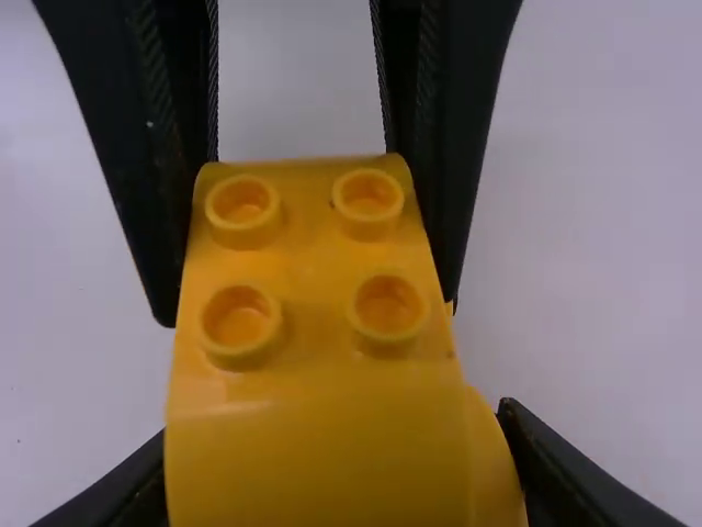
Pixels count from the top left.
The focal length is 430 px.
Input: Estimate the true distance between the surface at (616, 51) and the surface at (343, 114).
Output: 5.0 in
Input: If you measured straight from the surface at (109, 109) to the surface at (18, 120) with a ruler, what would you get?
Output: 6.2 in
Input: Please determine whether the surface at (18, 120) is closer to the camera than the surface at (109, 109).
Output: no
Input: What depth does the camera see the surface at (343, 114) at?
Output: 6.5 in
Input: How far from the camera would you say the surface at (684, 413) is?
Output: 4.2 in
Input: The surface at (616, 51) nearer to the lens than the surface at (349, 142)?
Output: no
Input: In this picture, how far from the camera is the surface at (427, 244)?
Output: 2.3 in
